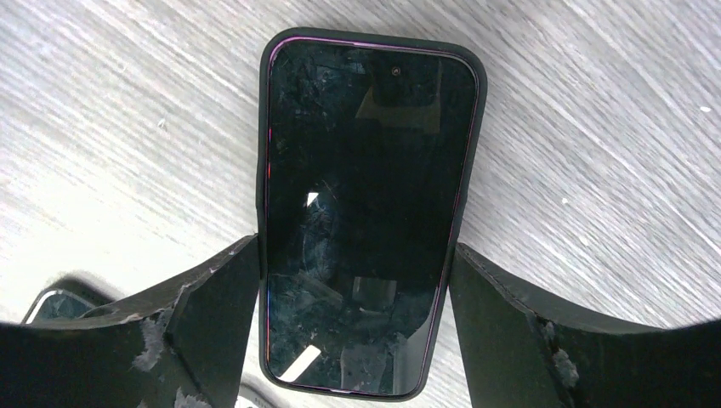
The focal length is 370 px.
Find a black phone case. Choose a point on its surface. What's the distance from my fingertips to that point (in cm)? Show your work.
Where the fingertips would meet: at (354, 246), depth: about 14.9 cm
Black phone case: at (444, 48), depth: about 11.5 cm
Forward = object depth - fingertip depth = 11.5 - 14.9 = -3.4 cm
Right of the fingertips: about 2.9 cm
Down from the fingertips: about -6.6 cm
Distance = sqrt(forward^2 + right^2 + down^2) = sqrt((-3.4)^2 + 2.9^2 + (-6.6)^2) = 8.0 cm
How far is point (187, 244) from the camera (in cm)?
16.5
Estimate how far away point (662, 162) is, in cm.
14.5
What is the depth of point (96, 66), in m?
0.139
